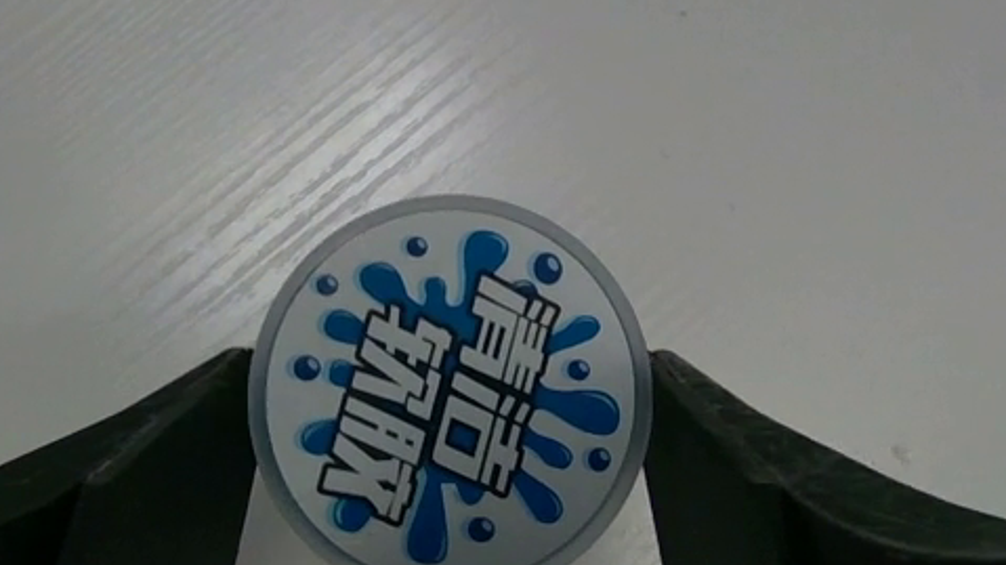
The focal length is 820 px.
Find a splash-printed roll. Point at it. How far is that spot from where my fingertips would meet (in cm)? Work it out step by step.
Where the fingertips would meet: pixel (448, 366), depth ≈ 14.9 cm
Splash-printed roll: pixel (454, 379), depth ≈ 11.6 cm
Forward = object depth - fingertip depth = 11.6 - 14.9 = -3.3 cm
Right of the fingertips ≈ 0.2 cm
Down from the fingertips ≈ -0.2 cm
Total distance = sqrt(forward^2 + right^2 + down^2) = sqrt((-3.3)^2 + 0.2^2 + (-0.2)^2) = 3.3 cm
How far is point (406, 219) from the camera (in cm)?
11.7
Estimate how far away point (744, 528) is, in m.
0.091
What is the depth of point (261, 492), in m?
0.180
